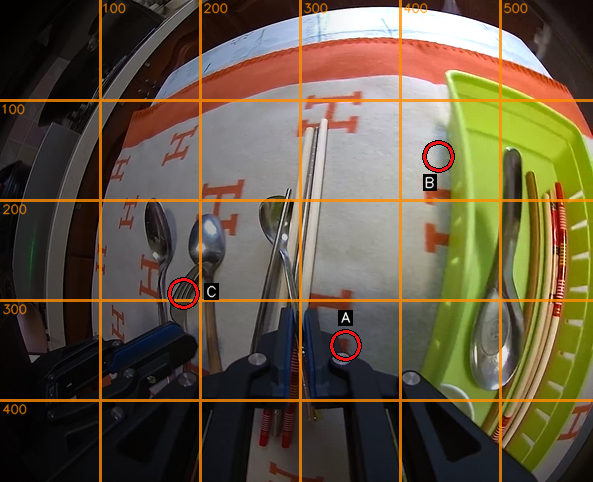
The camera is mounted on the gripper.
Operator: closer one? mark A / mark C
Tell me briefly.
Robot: Mark A sits closer.
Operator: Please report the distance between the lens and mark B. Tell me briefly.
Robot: Maybe 112 millimetres.
